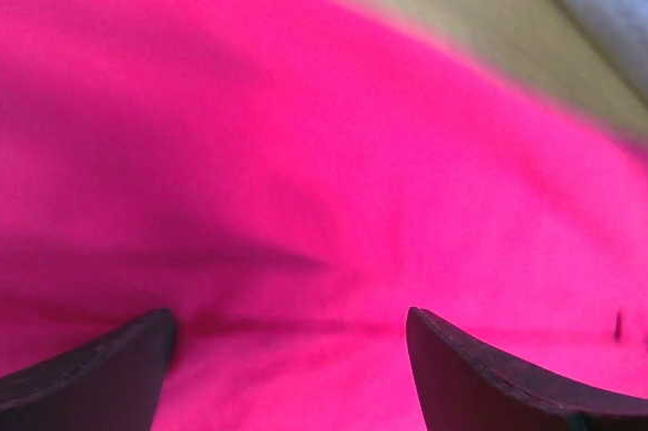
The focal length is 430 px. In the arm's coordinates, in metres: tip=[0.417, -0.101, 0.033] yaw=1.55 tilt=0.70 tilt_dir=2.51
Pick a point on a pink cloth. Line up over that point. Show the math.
Pink cloth: pixel (286, 173)
Going straight down, the gripper lands at: (272, 301)
Error right in the image ≈ 0.006 m
Error up in the image ≈ 0.047 m
Image right, in the arm's axes = (cos(yaw), sin(yaw)) = (cos(1.55), sin(1.55)) = (0.021, 1.000)
Image up, in the arm's axes = (-sin(yaw), cos(yaw)) = (-1.000, 0.021)
Move = error right × image right + error up × image up = 0.006 × (0.021, 1.000) + 0.047 × (-1.000, 0.021) = (-0.047, 0.007) m
New position = tip + move = (0.417, -0.101) + (-0.047, 0.007) = (0.370, -0.094) m
Length of the move = √((-0.047)² + 0.007²) = 0.048 m
Lined up to begin with (within 0.02 m)? 0.048 ≥ 0.02, so no
